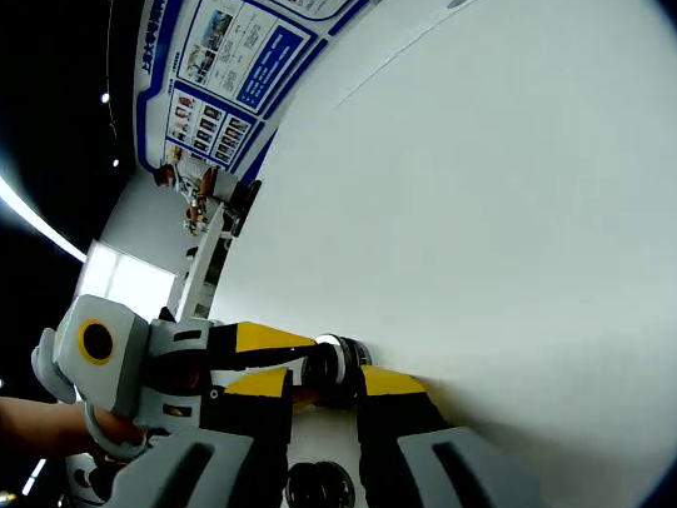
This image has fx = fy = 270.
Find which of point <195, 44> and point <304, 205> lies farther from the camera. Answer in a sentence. Point <195, 44> sits farther back.
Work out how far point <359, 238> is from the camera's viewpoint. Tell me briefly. Roughly 7.3 inches.
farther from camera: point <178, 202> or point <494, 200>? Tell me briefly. point <178, 202>
